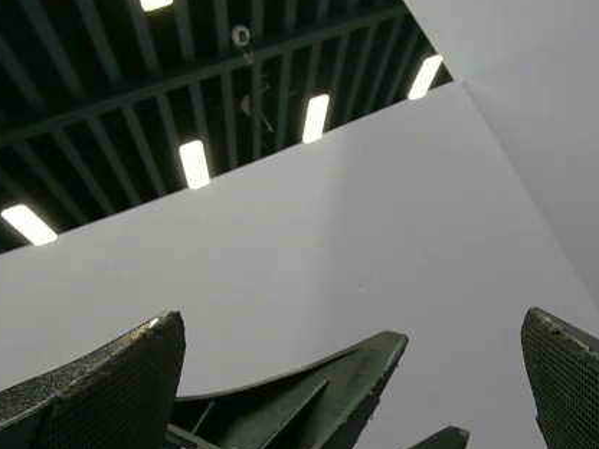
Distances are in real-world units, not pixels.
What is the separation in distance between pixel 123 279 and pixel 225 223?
0.474 feet

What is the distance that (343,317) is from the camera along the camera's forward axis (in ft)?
2.382

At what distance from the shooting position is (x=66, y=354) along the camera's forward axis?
2.266 feet

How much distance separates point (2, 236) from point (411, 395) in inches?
110.87

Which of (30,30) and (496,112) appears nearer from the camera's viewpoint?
(496,112)

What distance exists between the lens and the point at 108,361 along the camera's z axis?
11.0 cm

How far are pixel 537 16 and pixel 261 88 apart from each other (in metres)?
2.335

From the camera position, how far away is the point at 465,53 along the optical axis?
815mm

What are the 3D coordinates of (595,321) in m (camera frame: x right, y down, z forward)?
(0.410, 0.135, 0.741)

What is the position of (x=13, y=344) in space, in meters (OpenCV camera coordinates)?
(-0.333, 0.141, 0.691)

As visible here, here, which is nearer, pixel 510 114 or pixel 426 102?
pixel 510 114

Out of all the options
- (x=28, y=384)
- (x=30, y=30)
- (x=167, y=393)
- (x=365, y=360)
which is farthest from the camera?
(x=30, y=30)

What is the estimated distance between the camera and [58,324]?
702mm

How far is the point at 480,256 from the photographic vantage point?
766mm

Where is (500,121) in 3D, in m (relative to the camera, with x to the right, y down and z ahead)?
(0.290, -0.149, 0.798)

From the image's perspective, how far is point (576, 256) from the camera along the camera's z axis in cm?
74.6

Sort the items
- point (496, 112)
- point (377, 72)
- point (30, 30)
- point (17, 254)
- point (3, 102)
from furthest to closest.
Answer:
1. point (377, 72)
2. point (3, 102)
3. point (30, 30)
4. point (496, 112)
5. point (17, 254)

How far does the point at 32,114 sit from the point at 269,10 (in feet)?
3.484

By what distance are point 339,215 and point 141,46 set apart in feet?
5.853

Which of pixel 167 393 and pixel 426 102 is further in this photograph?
pixel 426 102

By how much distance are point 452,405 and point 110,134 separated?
237.6 centimetres

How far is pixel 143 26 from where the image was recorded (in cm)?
218.0

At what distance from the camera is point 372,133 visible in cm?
82.3
